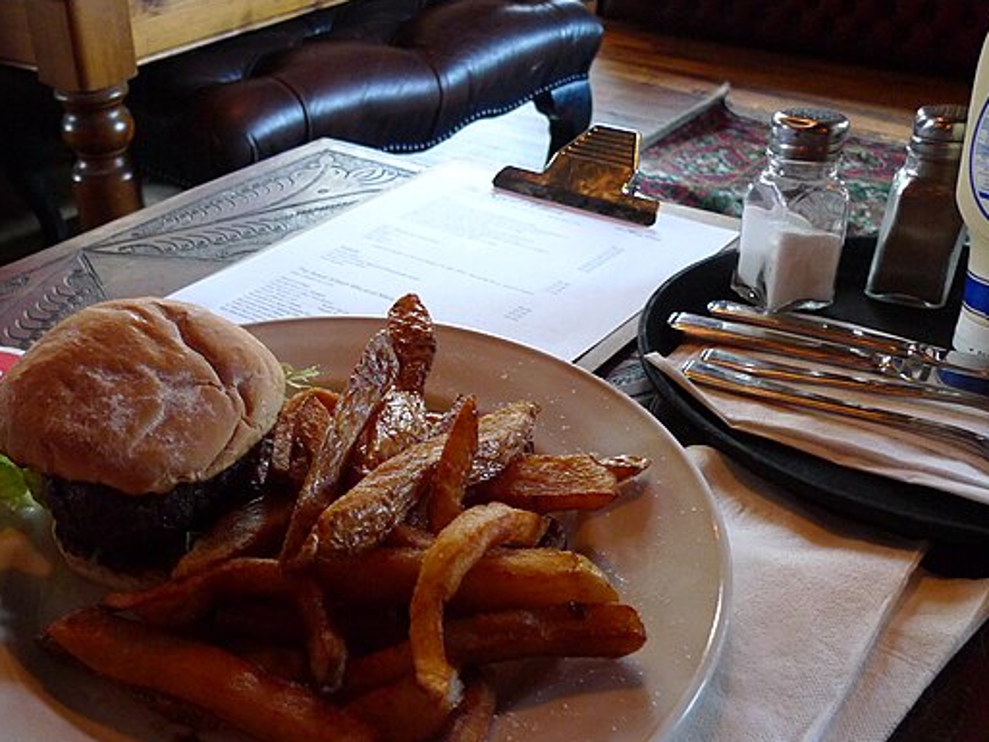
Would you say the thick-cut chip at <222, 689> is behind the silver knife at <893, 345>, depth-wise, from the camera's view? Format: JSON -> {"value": false}
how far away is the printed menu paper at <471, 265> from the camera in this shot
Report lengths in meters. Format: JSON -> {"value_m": 0.640}
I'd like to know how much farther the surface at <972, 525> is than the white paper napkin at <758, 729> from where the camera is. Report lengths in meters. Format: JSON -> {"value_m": 0.055}
